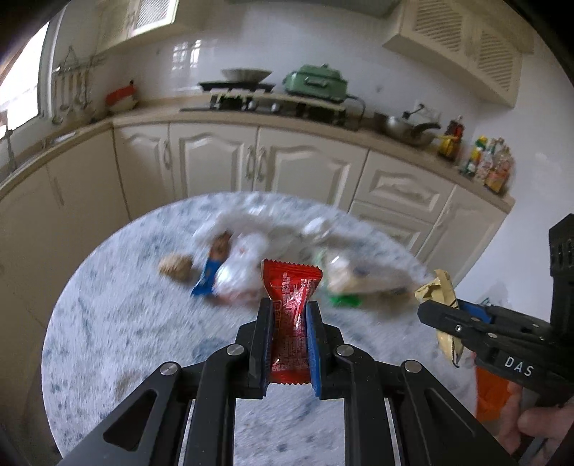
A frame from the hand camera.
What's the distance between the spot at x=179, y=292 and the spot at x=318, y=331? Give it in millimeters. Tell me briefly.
Measured in 3D, the distance from the spot at x=179, y=292 to the spot at x=318, y=331 is 249 mm.
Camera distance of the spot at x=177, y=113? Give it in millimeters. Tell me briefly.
The z-distance from the camera to the spot at x=177, y=113 is 756 mm.
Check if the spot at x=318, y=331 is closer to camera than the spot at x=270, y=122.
Yep.
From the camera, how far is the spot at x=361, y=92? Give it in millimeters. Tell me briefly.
From where the picture was taken, the spot at x=361, y=92 is about 1002 mm away.
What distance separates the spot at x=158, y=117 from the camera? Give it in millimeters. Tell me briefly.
The camera sees the spot at x=158, y=117 at a depth of 763 mm.
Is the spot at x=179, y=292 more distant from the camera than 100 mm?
Yep.
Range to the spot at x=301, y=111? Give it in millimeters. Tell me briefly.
The spot at x=301, y=111 is at a depth of 864 mm.
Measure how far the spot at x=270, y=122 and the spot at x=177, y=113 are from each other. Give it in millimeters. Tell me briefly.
The Euclidean distance from the spot at x=270, y=122 to the spot at x=177, y=113 measures 421 mm.
